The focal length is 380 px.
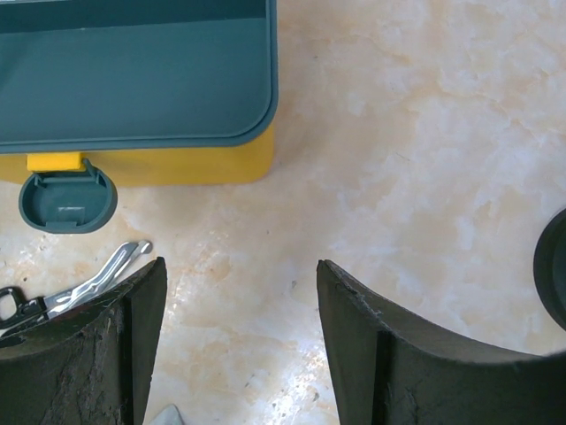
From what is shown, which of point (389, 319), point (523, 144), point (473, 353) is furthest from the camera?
point (523, 144)

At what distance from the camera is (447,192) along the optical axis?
30.1 cm

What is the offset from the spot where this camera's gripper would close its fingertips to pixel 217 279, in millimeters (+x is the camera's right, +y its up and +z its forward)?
(-34, -30, 145)

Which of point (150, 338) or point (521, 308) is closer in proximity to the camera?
point (150, 338)

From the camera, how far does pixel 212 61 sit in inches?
7.79

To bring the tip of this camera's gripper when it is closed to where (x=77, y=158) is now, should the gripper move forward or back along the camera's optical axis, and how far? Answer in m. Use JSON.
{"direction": "forward", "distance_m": 0.026}

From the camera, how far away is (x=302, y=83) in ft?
1.013

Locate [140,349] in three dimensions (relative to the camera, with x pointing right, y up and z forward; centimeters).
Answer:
(-4.1, -4.0, 10.7)

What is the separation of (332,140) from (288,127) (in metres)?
0.036

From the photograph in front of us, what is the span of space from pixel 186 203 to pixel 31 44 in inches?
5.71

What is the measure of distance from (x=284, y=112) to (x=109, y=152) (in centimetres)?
16.3

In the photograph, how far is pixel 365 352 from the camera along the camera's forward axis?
0.300ft

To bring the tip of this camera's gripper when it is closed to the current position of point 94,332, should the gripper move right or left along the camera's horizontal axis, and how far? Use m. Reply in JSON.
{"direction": "left", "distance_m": 0.023}

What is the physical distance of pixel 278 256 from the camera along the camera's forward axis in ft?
0.969

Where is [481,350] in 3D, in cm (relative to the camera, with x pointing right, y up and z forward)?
(3.6, -2.5, 7.1)

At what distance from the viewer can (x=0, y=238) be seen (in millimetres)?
294

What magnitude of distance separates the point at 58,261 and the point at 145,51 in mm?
190

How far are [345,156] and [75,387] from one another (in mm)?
263

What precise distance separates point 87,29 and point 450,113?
0.854 feet

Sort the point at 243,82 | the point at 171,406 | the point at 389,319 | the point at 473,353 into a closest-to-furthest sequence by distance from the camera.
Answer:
1. the point at 473,353
2. the point at 389,319
3. the point at 243,82
4. the point at 171,406

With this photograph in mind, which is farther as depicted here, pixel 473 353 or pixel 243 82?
pixel 243 82

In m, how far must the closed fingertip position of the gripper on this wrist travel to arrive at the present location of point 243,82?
0.101

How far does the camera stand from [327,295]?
5.13 inches

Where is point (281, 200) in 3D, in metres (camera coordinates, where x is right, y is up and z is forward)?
(-0.002, 0.009, 0.299)

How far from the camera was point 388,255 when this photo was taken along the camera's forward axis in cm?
29.6

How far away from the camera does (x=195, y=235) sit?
0.972 feet

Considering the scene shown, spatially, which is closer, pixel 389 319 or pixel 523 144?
pixel 389 319
